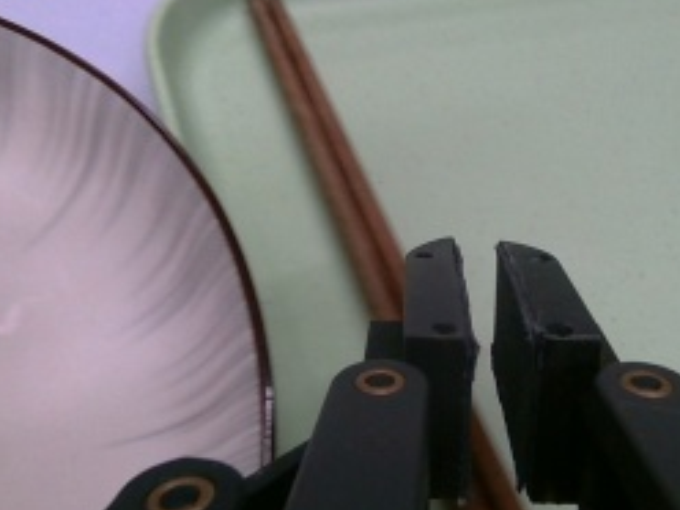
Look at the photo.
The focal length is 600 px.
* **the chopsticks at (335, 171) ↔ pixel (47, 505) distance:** 0.087m.
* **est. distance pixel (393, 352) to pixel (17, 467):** 0.067m.
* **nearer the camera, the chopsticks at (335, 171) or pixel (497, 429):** Pixel (497, 429).
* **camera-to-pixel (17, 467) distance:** 0.103m.
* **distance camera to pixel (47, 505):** 0.100m.
